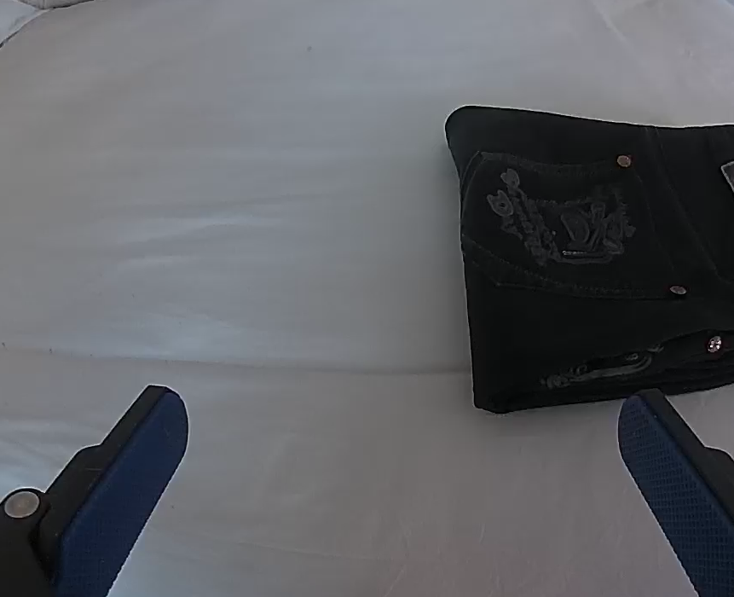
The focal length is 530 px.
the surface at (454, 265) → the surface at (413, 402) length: 0.11 meters.
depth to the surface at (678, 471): 0.09 meters.
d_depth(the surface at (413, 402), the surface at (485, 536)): 0.05 meters.
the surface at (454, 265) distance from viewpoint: 0.34 meters.
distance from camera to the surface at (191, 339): 0.32 meters.
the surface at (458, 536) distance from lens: 0.23 meters.
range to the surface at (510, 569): 0.21 meters.
